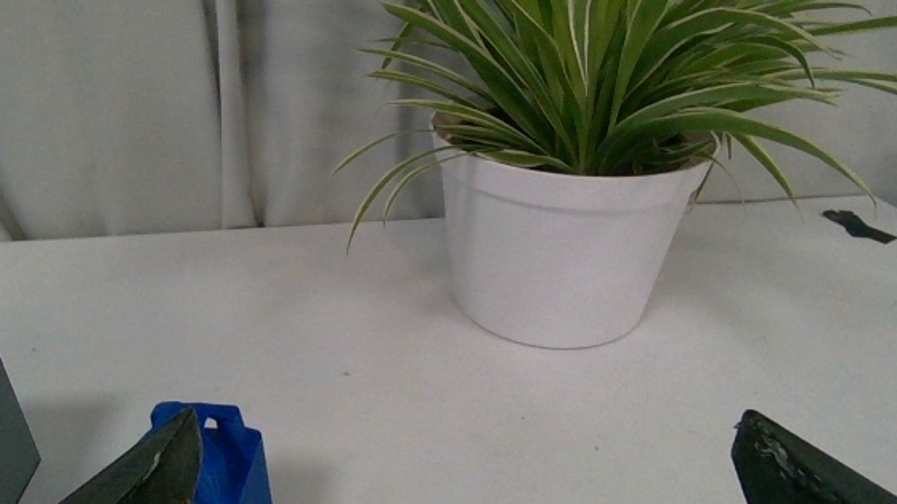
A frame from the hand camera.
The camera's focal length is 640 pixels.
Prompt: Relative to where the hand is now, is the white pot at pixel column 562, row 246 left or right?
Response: right

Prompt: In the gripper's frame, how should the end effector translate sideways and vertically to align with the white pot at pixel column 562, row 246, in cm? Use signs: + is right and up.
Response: 8.6, -10.3

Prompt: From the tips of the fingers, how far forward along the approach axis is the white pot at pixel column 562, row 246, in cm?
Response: 26.3

